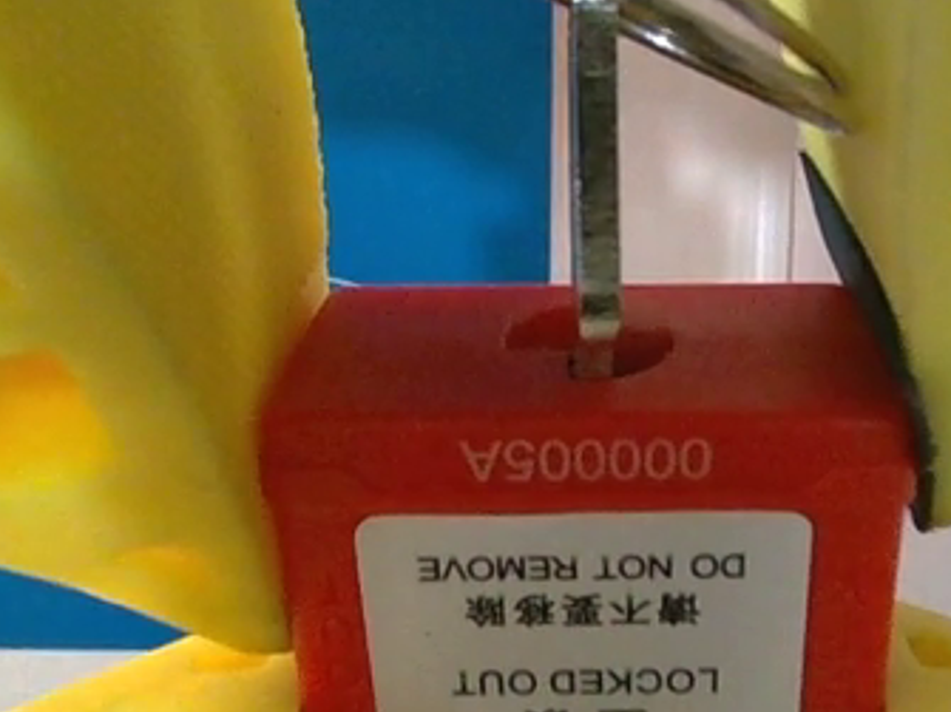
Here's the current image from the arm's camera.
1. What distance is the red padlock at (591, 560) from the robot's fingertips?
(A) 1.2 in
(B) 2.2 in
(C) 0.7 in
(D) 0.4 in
(A) 1.2 in
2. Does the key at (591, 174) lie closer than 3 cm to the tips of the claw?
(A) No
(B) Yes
(A) No
